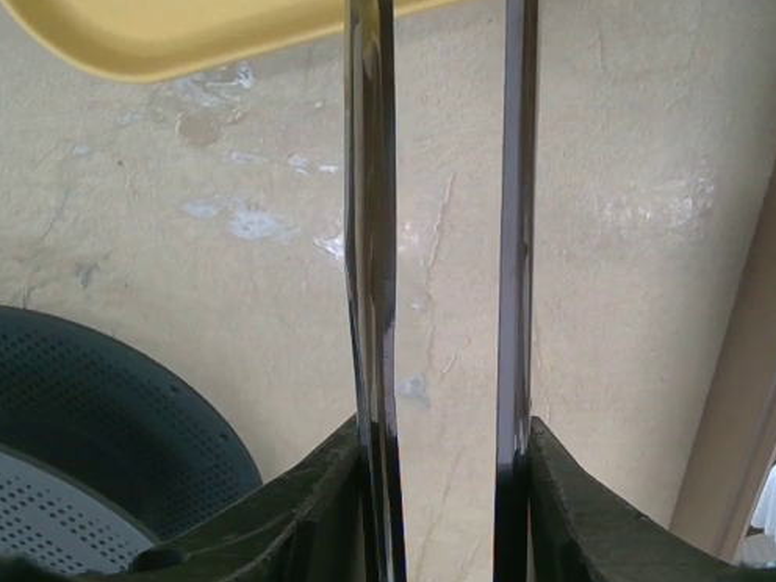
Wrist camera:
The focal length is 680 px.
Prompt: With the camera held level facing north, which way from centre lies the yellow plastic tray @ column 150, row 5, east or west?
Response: west

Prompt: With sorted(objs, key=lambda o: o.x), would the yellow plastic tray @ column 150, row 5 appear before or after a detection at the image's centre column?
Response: before

